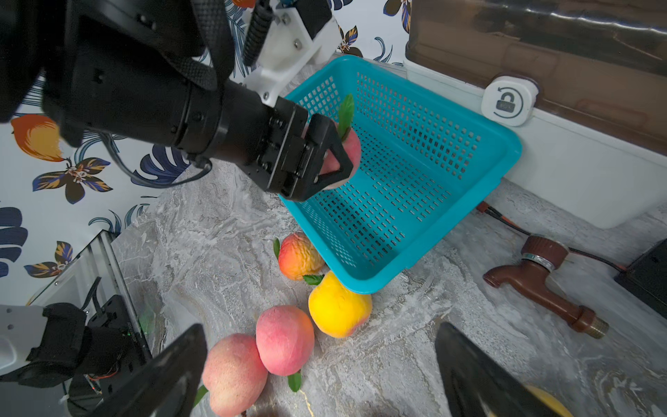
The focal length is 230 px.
Pushed sideways the long way to the frame's border, which border does the brown faucet hit, right or left?
a: left
b: right
a: left
Should a hand pushing the brown faucet toward the gripper rest on its left side, camera's view?
a: no
b: yes
a: no
